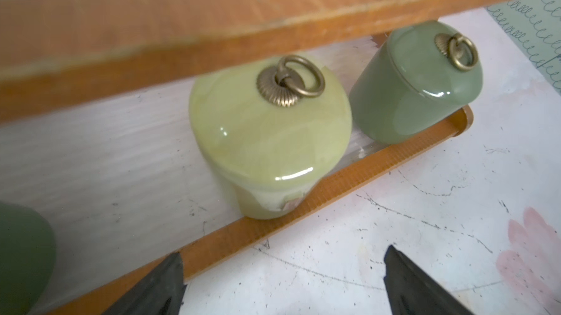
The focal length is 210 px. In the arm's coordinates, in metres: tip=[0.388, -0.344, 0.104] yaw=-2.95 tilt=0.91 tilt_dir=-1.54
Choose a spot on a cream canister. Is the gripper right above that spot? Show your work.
Cream canister: pixel (268, 133)
Going straight down, the gripper lands at: (265, 257)
Offset right in the image ≈ -0.012 m
Offset up in the image ≈ 0.046 m
Image right, in the arm's axes = (cos(yaw), sin(yaw)) = (cos(-2.95), sin(-2.95)) = (-0.982, -0.190)
Image up, in the arm's axes = (-sin(yaw), cos(yaw)) = (0.190, -0.982)
Move = offset right * image right + offset up * image up = -0.012 * (-0.982, -0.190) + 0.046 * (0.190, -0.982) = (0.021, -0.043) m
Goal = tip + move = (0.388, -0.344) + (0.021, -0.043) = (0.409, -0.387) m
Distance to move = sqrt(0.021^2 + (-0.043)^2) = 0.048 m
Lined up (within 0.02 m)? 0.048 >= 0.02, so no
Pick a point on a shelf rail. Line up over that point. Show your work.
Shelf rail: pixel (184, 29)
Going straight down, the gripper lands at: (265, 257)
Offset right in the image ≈ -0.034 m
Offset up in the image ≈ 0.040 m
Image right, in the arm's axes = (cos(yaw), sin(yaw)) = (cos(-2.95), sin(-2.95)) = (-0.982, -0.190)
Image up, in the arm's axes = (-sin(yaw), cos(yaw)) = (0.190, -0.982)
Move = offset right * image right + offset up * image up = -0.034 * (-0.982, -0.190) + 0.040 * (0.190, -0.982) = (0.041, -0.033) m
Goal = tip + move = (0.388, -0.344) + (0.041, -0.033) = (0.429, -0.377) m
Distance to move = sqrt(0.041^2 + (-0.033)^2) = 0.053 m
Lined up to begin with (within 0.02 m)? 0.053 >= 0.02, so no
